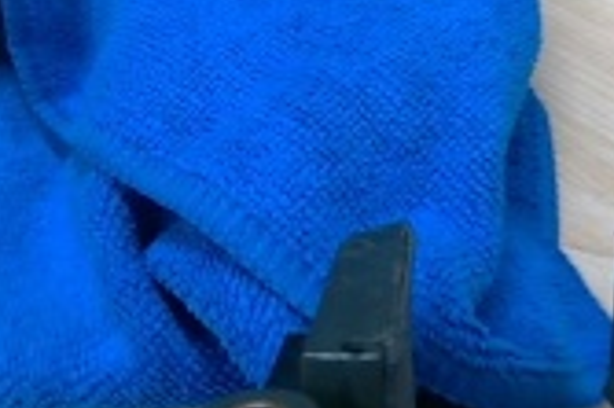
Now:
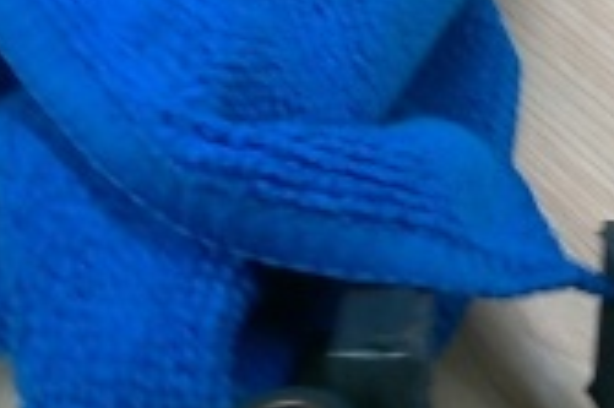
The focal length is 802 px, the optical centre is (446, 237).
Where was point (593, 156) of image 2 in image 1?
[585, 110]
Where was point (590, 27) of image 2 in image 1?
[575, 19]
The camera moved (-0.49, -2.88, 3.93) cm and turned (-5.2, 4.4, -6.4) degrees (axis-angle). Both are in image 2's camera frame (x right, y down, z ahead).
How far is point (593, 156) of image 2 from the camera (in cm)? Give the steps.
Same point in image 1: (585, 110)
Lens distortion: small
Without the rotation = (585, 110) rotated by (5.2, -4.4, 6.4) degrees = (542, 49)
Disparity in y = 49 - 156 = -107 px
Pixels from centre = 49 - 237 = -188 px
Depth = (focal length * move down - pixels from centre * move ahead) / disparity = (802 * (-2.88) - (-188) * 3.93) / (-107) = (-2309.76 - (-738.84)) / (-107) = -1570.92 / (-107) = 14.7 cm
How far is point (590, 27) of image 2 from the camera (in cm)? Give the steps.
Same point in image 1: (575, 19)
Lens distortion: small
Without the rotation = (575, 19) rotated by (5.2, -4.4, 6.4) degrees = (543, -46)
Disparity in y = -46 - 27 = -73 px
Pixels from centre = -46 - 237 = -283 px
Depth = (focal length * move down - pixels from centre * move ahead) / disparity = (802 * (-2.88) - (-283) * 3.93) / (-73) = (-2309.76 - (-1112.19)) / (-73) = -1197.57 / (-73) = 16.4 cm
